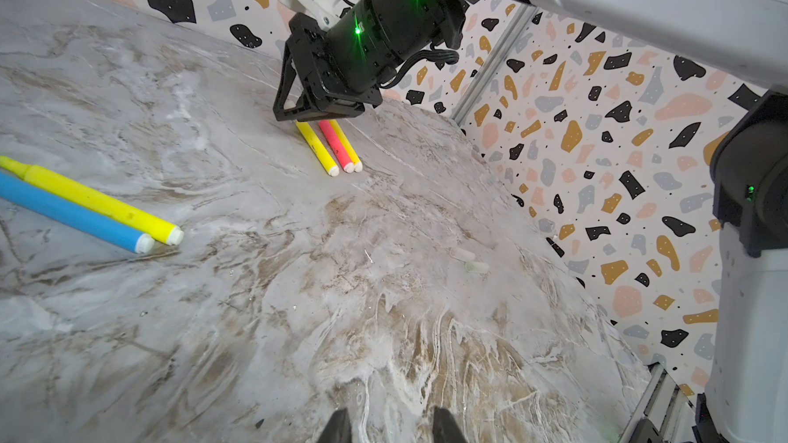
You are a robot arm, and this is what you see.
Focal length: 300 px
To point the jaws dead-on at the yellow pen @ (57, 184), how much should they move horizontally and vertically in the gripper's frame?
(A) 0.24 meters to the right, 0.04 meters up
(B) 0.24 meters to the left, 0.04 meters down
(C) 0.24 meters to the right, 0.04 meters down
(D) 0.24 meters to the left, 0.04 meters up
(D) 0.24 meters to the left, 0.04 meters up
Before grasping the pink pen @ (327, 133), what lateral and vertical alignment move is needed?
(A) 0.09 meters to the right, 0.05 meters down
(B) 0.09 meters to the right, 0.05 meters up
(C) 0.09 meters to the left, 0.05 meters up
(D) 0.09 meters to the left, 0.05 meters down
(C) 0.09 meters to the left, 0.05 meters up
side-to-side offset of the blue pen @ (84, 216) from fingertips
(A) 0.22 meters to the right
(B) 0.22 meters to the left
(B) 0.22 meters to the left
What's the forward offset of the pink pen @ (327, 133) from the fingertips along the tool axis?
(A) 0.39 meters
(B) 0.21 meters
(C) 0.11 meters
(A) 0.39 meters
What's the depth to the yellow pen @ (57, 184)?
(A) 0.21 meters
(B) 0.33 meters
(A) 0.21 meters
